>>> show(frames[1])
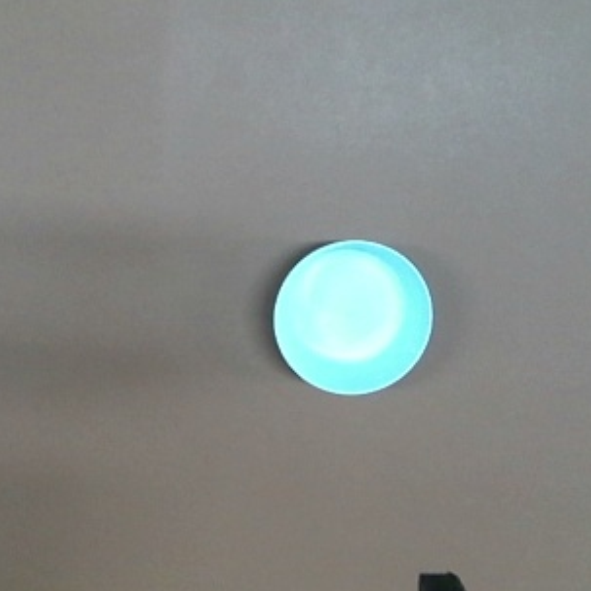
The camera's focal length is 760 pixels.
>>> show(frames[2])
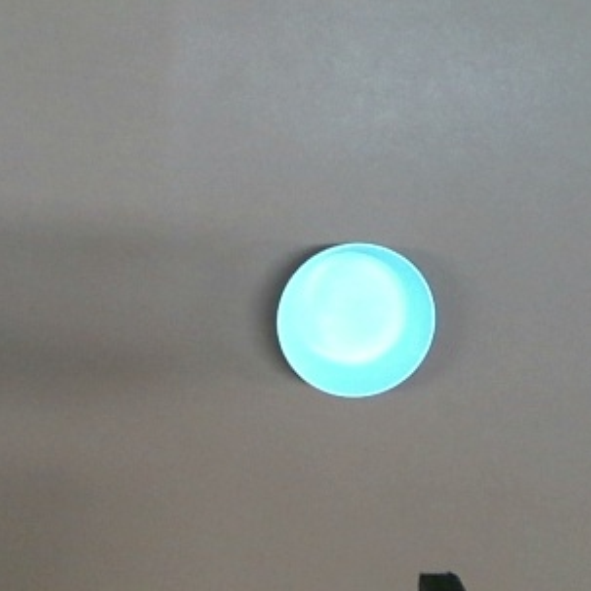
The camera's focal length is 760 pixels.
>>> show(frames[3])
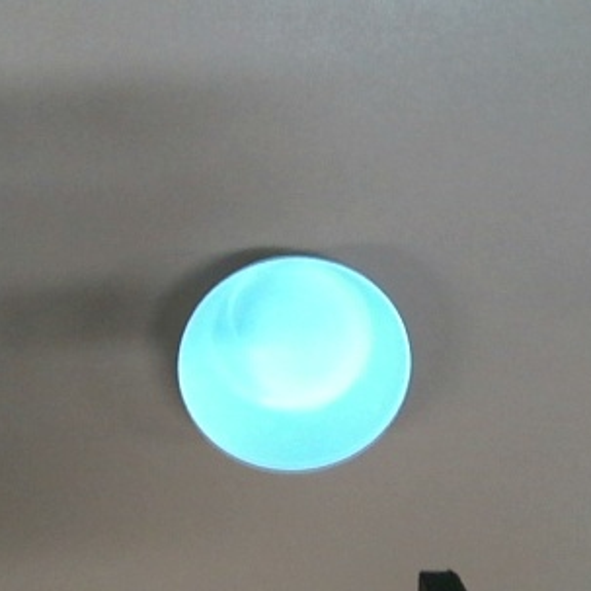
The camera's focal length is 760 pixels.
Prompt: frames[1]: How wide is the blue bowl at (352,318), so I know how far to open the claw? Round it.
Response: 0.12 metres.

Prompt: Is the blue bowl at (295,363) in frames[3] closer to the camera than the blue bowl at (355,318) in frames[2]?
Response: Yes.

